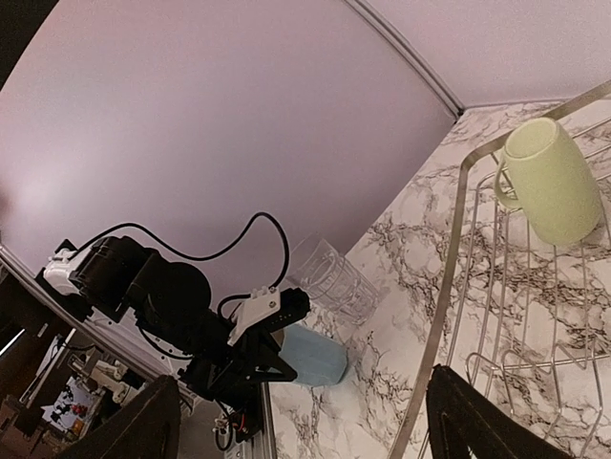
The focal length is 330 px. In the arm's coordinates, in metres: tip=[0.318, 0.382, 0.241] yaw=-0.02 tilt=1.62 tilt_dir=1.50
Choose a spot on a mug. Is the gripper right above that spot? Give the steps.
Mug: at (550, 174)
Where the gripper would land: below the picture
Error right in the picture ≈ 0.172 m
Error up in the picture ≈ 0.141 m
Picture right, in the arm's axes = (cos(yaw), sin(yaw)) = (cos(-0.02), sin(-0.02)) = (1.000, -0.020)
Picture up, in the arm's axes = (-sin(yaw), cos(yaw)) = (0.020, 1.000)
Move = error right × picture right + error up × picture up = 0.172 × (1.000, -0.020) + 0.141 × (0.020, 1.000) = (0.175, 0.138) m
Target = tip + move = (0.318, 0.382) + (0.175, 0.138) = (0.493, 0.520) m
Distance to move = √(0.175² + 0.138²) = 0.223 m
Lined up (within 0.02 m)? 0.223 ≥ 0.02, so no
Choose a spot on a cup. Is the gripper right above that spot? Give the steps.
Cup: at (321, 272)
Where the gripper would land: below the picture
Error right in the picture ≈ -0.078 m
Error up in the picture ≈ 0.322 m
Picture right, in the arm's axes = (cos(yaw), sin(yaw)) = (cos(-0.02), sin(-0.02)) = (1.000, -0.020)
Picture up, in the arm's axes = (-sin(yaw), cos(yaw)) = (0.020, 1.000)
Move = error right × picture right + error up × picture up = -0.078 × (1.000, -0.020) + 0.322 × (0.020, 1.000) = (-0.072, 0.324) m
Target = tip + move = (0.318, 0.382) + (-0.072, 0.324) = (0.246, 0.706) m
Distance to move = √((-0.072)² + 0.324²) = 0.332 m
Lined up (within 0.02 m)? 0.332 ≥ 0.02, so no
